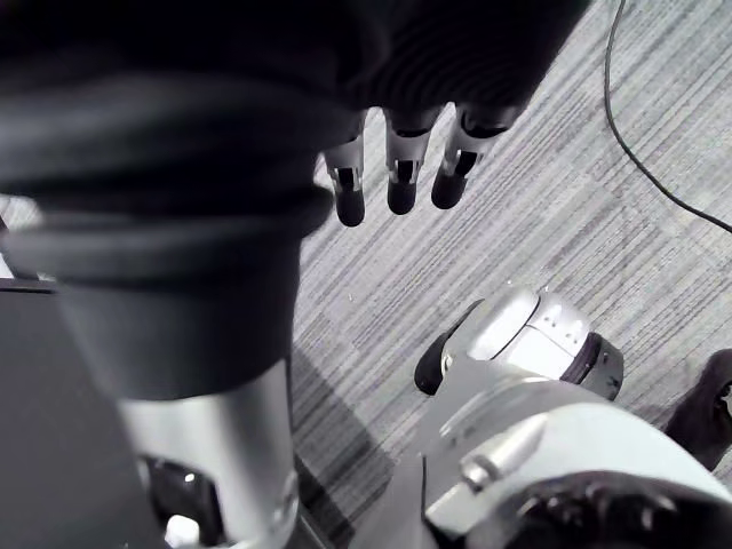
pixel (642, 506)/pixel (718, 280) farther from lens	pixel (718, 280)
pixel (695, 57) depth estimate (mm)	469
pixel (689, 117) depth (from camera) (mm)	472
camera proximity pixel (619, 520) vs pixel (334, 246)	pixel (619, 520)
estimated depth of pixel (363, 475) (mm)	647
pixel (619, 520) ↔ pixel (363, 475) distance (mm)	641
